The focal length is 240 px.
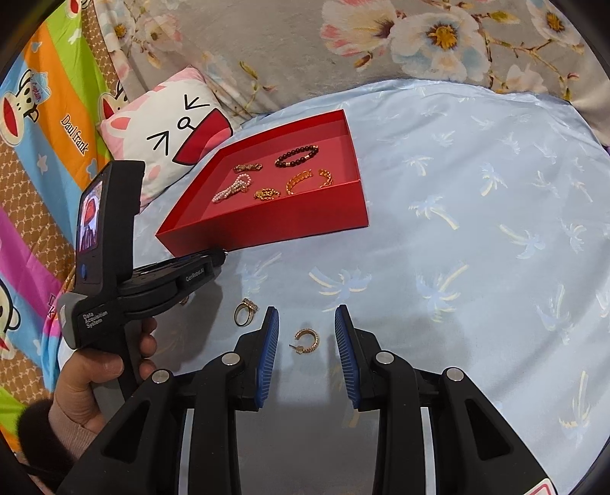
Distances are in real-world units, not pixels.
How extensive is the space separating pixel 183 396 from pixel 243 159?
16.88 inches

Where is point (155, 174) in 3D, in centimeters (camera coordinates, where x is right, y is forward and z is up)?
(-38.2, 48.4, 20.6)

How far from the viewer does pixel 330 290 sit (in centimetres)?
18.3

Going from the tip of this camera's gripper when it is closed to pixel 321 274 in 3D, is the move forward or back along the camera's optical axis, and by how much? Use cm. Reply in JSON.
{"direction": "forward", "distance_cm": 6.7}

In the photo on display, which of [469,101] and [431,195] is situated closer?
[431,195]

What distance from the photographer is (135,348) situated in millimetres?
128

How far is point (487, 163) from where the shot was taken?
0.21 metres

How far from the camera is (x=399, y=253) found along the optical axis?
18.4cm

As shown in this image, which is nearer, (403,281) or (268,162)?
(403,281)

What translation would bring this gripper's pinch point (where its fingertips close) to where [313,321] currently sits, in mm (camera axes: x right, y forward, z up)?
(4, 41, -12)

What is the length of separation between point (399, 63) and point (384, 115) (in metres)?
0.18

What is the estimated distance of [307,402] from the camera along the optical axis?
13.1 centimetres

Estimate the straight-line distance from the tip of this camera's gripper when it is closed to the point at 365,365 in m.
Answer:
0.05

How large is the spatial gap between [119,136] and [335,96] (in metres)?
0.58

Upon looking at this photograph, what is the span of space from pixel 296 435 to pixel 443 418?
9.9cm

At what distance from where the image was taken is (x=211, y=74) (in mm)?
508

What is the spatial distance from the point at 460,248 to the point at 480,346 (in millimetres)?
83

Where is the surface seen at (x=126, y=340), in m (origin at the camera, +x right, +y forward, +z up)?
(-0.123, 0.118, -0.058)

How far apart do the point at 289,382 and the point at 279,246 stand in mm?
133

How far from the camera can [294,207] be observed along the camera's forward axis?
203 millimetres

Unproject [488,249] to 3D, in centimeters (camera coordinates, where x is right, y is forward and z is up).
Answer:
(15.0, 15.3, 0.5)

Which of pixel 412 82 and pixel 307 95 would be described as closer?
pixel 412 82

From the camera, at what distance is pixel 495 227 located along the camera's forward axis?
163mm

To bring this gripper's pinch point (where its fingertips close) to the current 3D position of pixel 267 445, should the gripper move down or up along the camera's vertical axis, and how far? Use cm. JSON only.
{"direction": "down", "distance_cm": 8.7}

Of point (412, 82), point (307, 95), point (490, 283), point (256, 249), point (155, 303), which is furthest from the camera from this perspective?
point (307, 95)

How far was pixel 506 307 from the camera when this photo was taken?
4.70 inches

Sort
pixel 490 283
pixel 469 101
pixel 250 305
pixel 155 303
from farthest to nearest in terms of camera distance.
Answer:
pixel 469 101 → pixel 250 305 → pixel 490 283 → pixel 155 303
